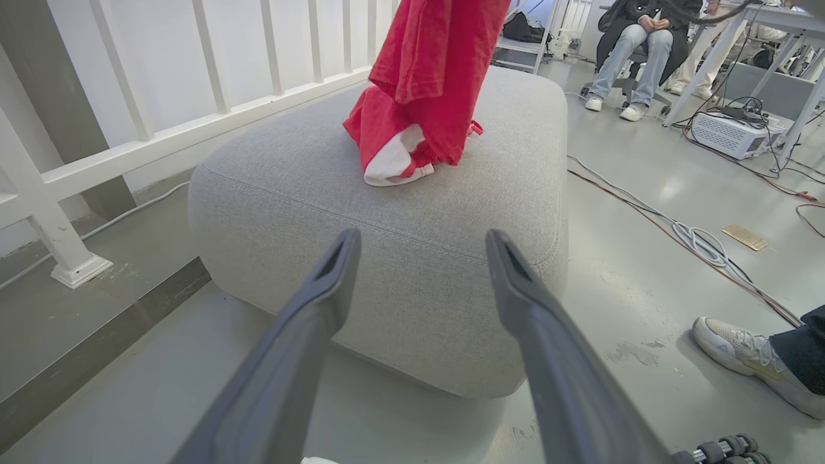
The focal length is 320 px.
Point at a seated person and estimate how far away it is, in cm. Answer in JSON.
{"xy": [644, 32], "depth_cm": 181.9}
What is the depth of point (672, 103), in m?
2.154
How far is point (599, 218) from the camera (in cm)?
101.0
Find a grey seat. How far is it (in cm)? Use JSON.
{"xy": [387, 194], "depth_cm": 37.3}
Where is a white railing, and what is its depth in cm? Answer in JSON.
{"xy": [129, 148], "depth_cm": 56.1}
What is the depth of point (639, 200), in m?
1.128
